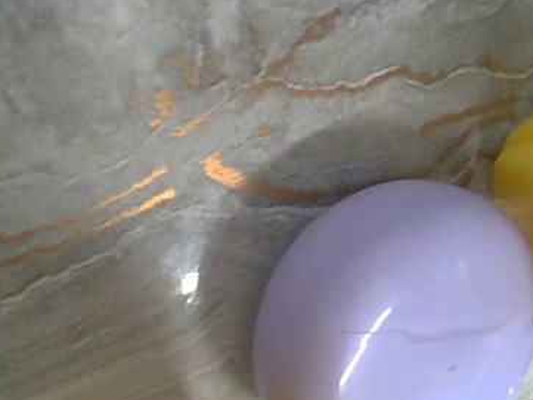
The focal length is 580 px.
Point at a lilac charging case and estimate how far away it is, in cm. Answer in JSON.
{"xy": [397, 328], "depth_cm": 7.8}
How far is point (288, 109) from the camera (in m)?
0.086
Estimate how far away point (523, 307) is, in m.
0.085
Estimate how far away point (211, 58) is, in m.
0.079
